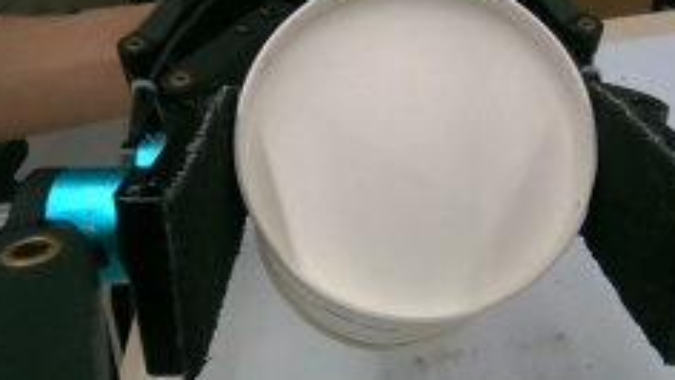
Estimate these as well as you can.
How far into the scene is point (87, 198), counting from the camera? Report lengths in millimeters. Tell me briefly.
The distance from the camera to point (87, 198) is 85 millimeters.

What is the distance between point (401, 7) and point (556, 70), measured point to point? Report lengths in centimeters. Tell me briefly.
The direct distance between point (401, 7) and point (556, 70) works out to 3 centimeters.

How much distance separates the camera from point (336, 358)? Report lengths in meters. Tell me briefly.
The distance from the camera to point (336, 358) is 0.31 meters.

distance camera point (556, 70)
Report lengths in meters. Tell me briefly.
Measured from the camera, point (556, 70) is 0.10 meters away.

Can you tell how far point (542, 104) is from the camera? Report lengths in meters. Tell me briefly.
Relative to the camera, point (542, 104) sits at a depth of 0.10 meters.

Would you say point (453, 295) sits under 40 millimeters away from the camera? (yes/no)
no

